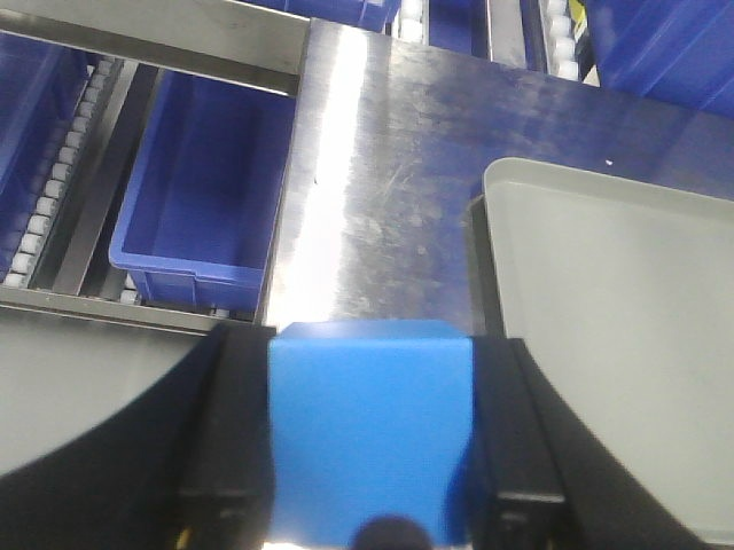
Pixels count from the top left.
pixel (x=369, y=452) distance from viewpoint - 0.092 m.
proximity winner the smaller bin at pixel (x=201, y=201) vs pixel (x=391, y=217) - Pixel (x=391, y=217).
distance from camera to the blue block at pixel (x=367, y=395) - 0.092 m.
